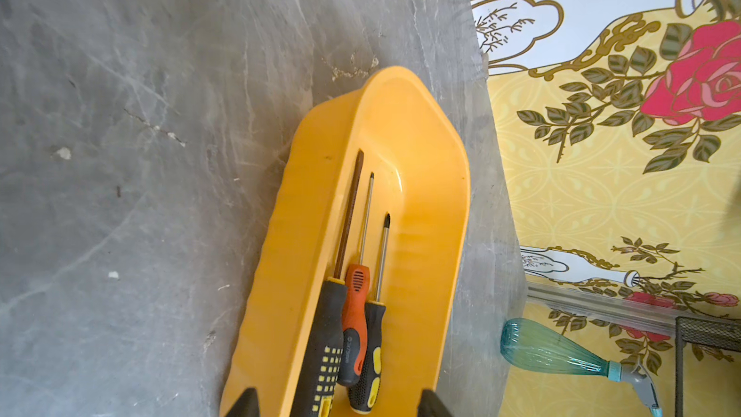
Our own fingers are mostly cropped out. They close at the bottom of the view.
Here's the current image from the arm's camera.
Input: Relative to the gripper, how far over to the left or right is the orange-handled screwdriver at (x=358, y=273)?
Output: right 20 mm
Input: The orange-handled screwdriver at (x=358, y=273): how far in front of the fingers, along the direction the hand points?
Output: 154 mm
